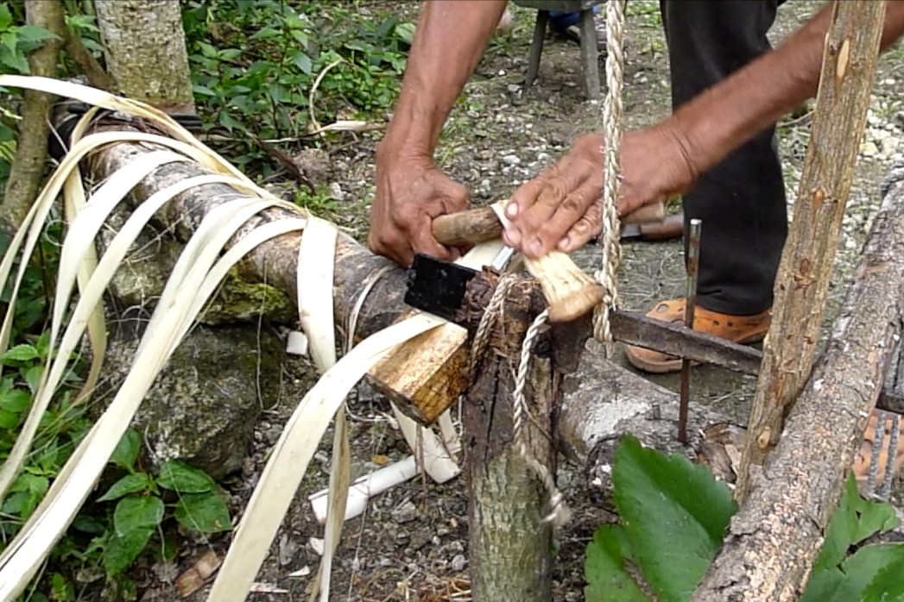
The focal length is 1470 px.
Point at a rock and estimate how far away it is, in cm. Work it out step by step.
Location: (200, 395)
Edges: (94, 412), (277, 381)
Size in pixels = sqrt((277 - 94)**2 + (412 - 381)**2) = 186 px
Real size ~ 27.1 cm
Depth = focal length * real size / size in pixels = 1470 * 27.1 / 186 = 214.2 cm
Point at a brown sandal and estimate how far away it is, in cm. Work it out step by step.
Location: (702, 325)
Edges: (626, 349), (770, 314)
Size in pixels = sqrt((770 - 626)**2 + (349 - 314)**2) = 148 px
Real size ~ 25.2 cm
Depth = focal length * real size / size in pixels = 1470 * 25.2 / 148 = 250.3 cm
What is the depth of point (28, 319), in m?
2.24
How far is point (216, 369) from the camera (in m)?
2.18
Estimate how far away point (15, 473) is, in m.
1.91
